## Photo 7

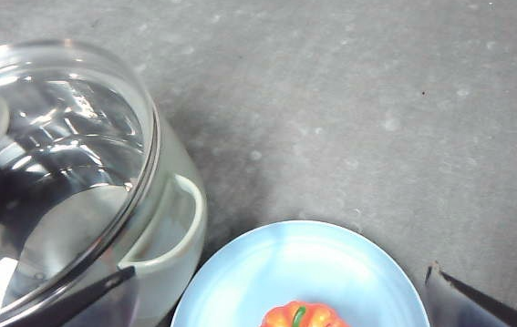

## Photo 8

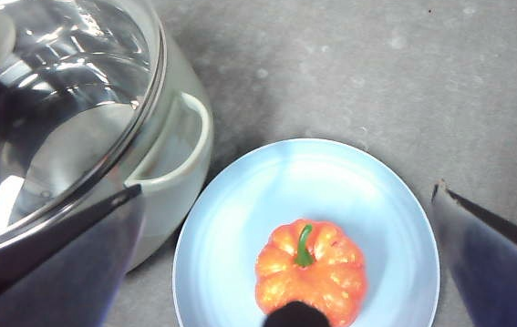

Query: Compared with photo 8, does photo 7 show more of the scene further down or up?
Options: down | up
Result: up
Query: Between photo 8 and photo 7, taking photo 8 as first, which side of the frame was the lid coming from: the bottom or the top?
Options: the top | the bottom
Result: the top
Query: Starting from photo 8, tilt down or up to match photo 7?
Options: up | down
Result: up
